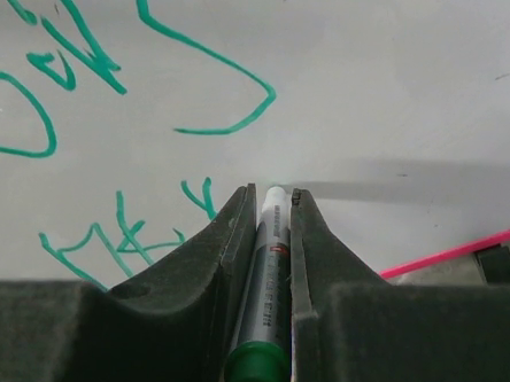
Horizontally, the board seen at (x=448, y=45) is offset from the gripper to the right.
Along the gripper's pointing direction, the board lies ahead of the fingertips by five centimetres.
